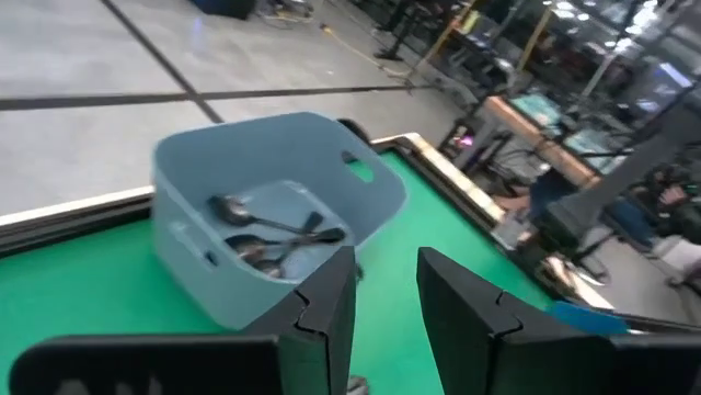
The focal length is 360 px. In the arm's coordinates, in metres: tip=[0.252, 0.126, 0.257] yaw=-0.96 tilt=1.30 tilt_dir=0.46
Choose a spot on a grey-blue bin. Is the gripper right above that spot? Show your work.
Grey-blue bin: pixel (274, 237)
Going straight down, the gripper lands: below the picture
Error right in the picture ≈ 0.011 m
Error up in the picture ≈ 0.249 m
Picture right, in the arm's axes = (cos(yaw), sin(yaw)) = (cos(-0.96), sin(-0.96)) = (0.574, -0.819)
Picture up, in the arm's axes = (-sin(yaw), cos(yaw)) = (0.819, 0.574)
Move = error right · picture right + error up · picture up = 0.011 · (0.574, -0.819) + 0.249 · (0.819, 0.574) = (0.210, 0.134) m
New position = tip + move = (0.252, 0.126) + (0.210, 0.134) = (0.462, 0.260) m
Length of the move = √(0.210² + 0.134²) = 0.249 m
Lined up (within 0.02 m)? 0.249 ≥ 0.02, so no
